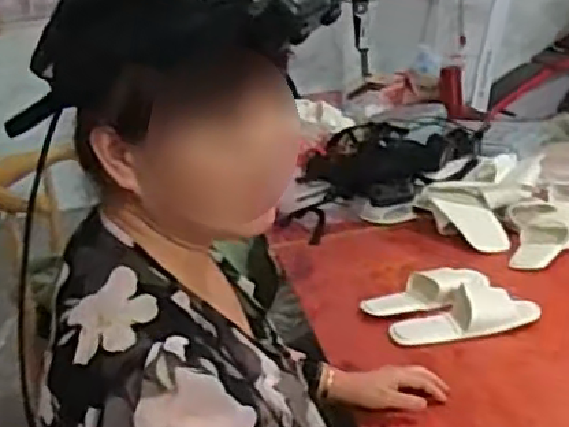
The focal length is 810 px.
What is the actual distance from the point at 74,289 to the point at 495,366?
2.312 ft

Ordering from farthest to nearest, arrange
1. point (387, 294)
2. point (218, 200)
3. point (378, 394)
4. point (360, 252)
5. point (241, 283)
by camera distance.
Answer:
point (360, 252), point (387, 294), point (378, 394), point (241, 283), point (218, 200)

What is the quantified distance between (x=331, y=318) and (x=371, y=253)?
11.11 inches

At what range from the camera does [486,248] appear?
5.307ft

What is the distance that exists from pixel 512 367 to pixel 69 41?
82.2 cm

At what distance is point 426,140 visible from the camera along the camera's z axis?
215.3cm

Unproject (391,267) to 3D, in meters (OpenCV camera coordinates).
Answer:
(0.212, 0.107, 1.602)

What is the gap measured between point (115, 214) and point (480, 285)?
808mm

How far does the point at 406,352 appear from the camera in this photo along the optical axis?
129.5cm

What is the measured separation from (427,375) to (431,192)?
29.38 inches

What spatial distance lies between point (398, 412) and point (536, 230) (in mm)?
635

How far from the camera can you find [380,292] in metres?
1.52

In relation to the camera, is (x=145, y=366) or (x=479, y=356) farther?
(x=479, y=356)

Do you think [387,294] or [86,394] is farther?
[387,294]

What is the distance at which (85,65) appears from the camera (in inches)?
27.28

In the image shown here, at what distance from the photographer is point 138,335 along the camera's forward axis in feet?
2.23

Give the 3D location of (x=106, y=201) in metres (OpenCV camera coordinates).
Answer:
(-0.169, -0.011, 0.770)

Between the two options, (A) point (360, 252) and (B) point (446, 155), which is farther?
(B) point (446, 155)

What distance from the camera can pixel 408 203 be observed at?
1.87m

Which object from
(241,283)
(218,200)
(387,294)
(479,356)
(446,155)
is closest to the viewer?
(218,200)

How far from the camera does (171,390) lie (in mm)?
640

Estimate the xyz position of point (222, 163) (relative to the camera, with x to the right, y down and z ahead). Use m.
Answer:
(-0.054, -0.043, 0.702)

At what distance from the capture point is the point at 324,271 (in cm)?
161.3
